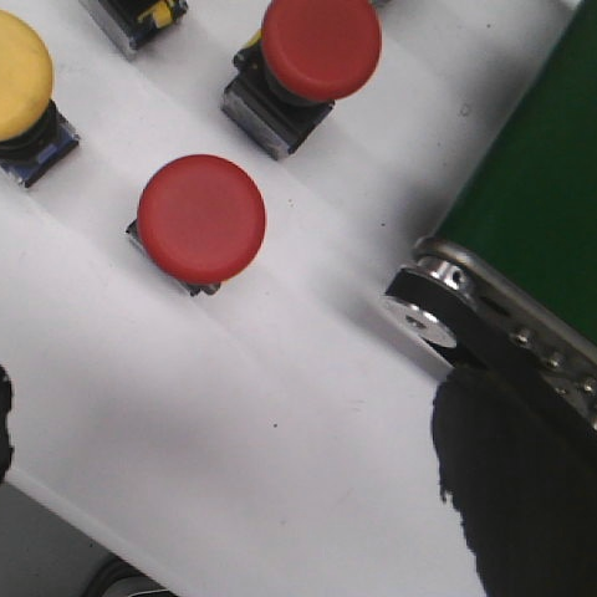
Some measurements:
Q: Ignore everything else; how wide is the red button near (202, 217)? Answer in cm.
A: 3.8 centimetres
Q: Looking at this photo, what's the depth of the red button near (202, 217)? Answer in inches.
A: 7.0 inches
